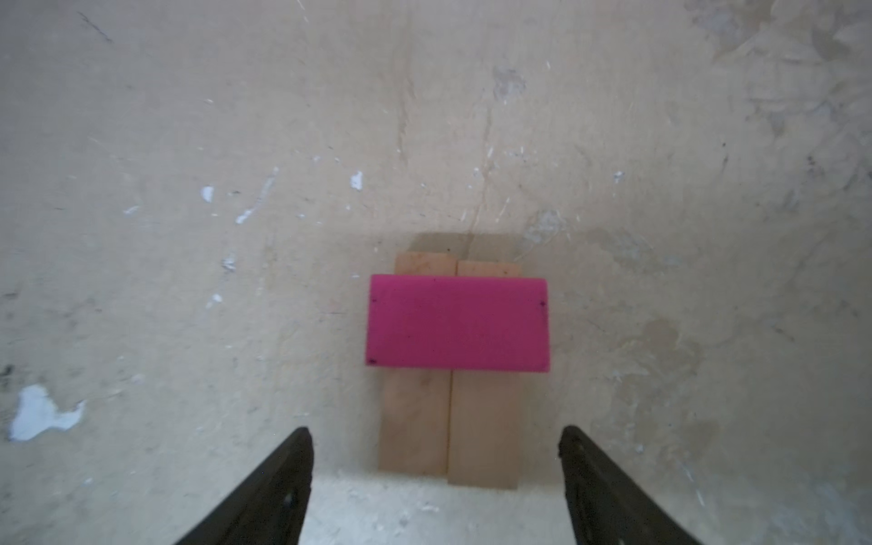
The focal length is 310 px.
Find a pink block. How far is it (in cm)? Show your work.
Pixel: (443, 322)
Endpoints: (368, 320), (547, 325)
Size in the image = √((547 − 368)² + (325 − 320)²) = 179 px
True size ≈ 5.9 cm
Distance = focal length × true size ÷ size in the image = 310 × 5.9 ÷ 179 = 10.2 cm
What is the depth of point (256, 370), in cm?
13.0
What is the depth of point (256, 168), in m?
0.147
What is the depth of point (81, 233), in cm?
14.4
